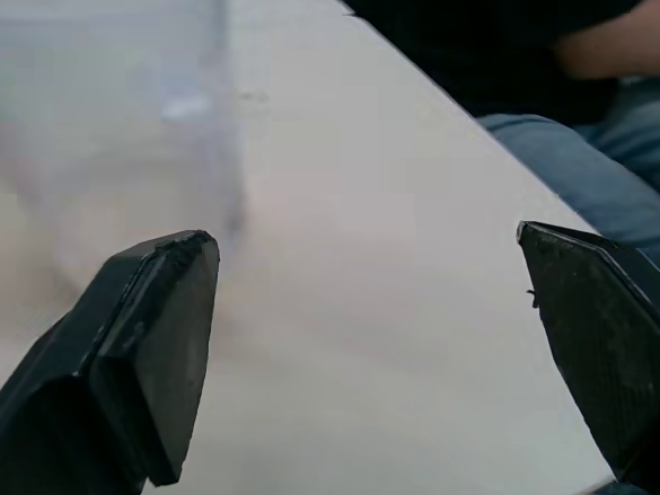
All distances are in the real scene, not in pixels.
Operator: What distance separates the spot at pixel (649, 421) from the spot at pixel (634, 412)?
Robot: The distance of the spot at pixel (649, 421) from the spot at pixel (634, 412) is about 0.2 cm.
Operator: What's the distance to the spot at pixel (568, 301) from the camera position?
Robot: The spot at pixel (568, 301) sits 7.8 cm from the camera.
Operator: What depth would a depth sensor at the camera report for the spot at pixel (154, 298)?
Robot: The depth of the spot at pixel (154, 298) is 6.6 cm.
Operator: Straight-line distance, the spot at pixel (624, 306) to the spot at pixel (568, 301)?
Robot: The direct distance between the spot at pixel (624, 306) and the spot at pixel (568, 301) works out to 1.5 cm.
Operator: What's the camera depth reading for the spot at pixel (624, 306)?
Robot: The spot at pixel (624, 306) has a depth from the camera of 6.4 cm.
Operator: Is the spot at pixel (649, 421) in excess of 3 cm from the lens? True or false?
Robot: true
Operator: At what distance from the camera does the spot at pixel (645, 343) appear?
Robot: The scene depth at the spot at pixel (645, 343) is 5.9 cm.
